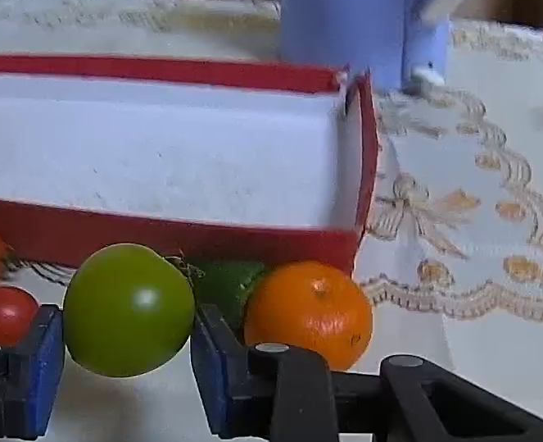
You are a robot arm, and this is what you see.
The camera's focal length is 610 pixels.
is the point at x=540, y=15 further away than 66 centimetres from cam
(Y/N)
Answer: Y.
Compute the depth of the point at x=529, y=190 in camera coordinates. Measure in cm. A rough figure will do.
Answer: 34 centimetres.
What's the z-distance of the point at x=61, y=172 from the camera? Measure in cm. A rough figure will do.
Answer: 33 centimetres.
nearer the camera? the point at x=491, y=94 or the point at x=78, y=367
Answer: The point at x=78, y=367.
Camera-wise, the point at x=515, y=67 or the point at x=456, y=148, which is closer?
Answer: The point at x=456, y=148.
need distance the point at x=78, y=367 to the point at x=491, y=94
Measure in cm. A rough figure will do.
Answer: 40 centimetres.
Estimate, in the real 3D scene, the distance from the point at x=529, y=190 to the point at x=456, y=148. Measure in cm. A rough figure will do.
Answer: 6 centimetres.
What is the distance between the point at x=61, y=172 and the point at x=515, y=67, measured point to point? Measure in cm. A rough figure will do.
Answer: 43 centimetres.
